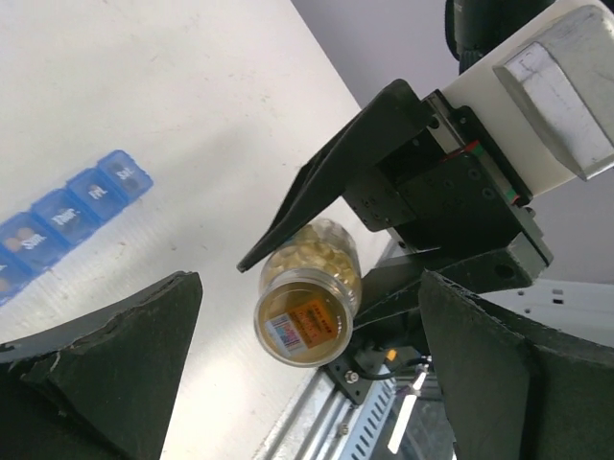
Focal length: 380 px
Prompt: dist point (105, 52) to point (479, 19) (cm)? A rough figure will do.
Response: 32 cm

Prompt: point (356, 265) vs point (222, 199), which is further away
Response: point (222, 199)

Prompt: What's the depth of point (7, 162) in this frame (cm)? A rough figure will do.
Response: 27 cm

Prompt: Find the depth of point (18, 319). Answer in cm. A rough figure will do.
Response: 25 cm

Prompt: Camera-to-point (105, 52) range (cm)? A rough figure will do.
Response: 34 cm

